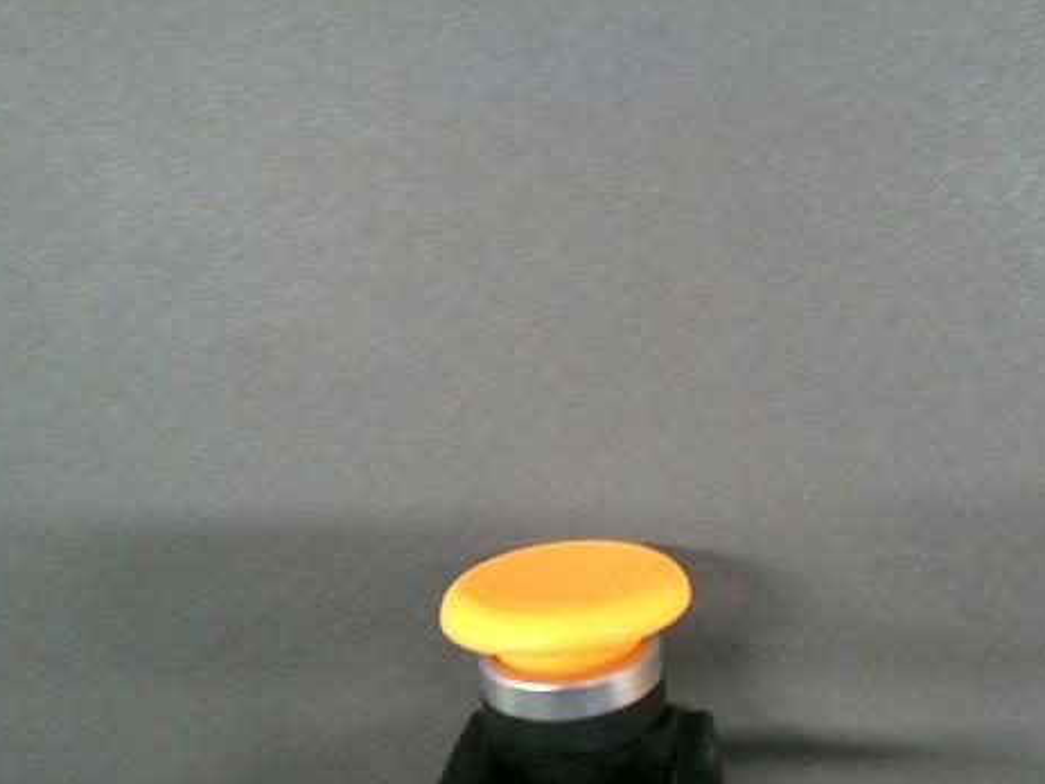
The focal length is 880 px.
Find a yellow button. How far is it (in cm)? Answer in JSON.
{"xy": [560, 611], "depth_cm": 13.3}
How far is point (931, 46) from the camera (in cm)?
15.1
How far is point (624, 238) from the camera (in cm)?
16.0
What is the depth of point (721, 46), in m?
0.154
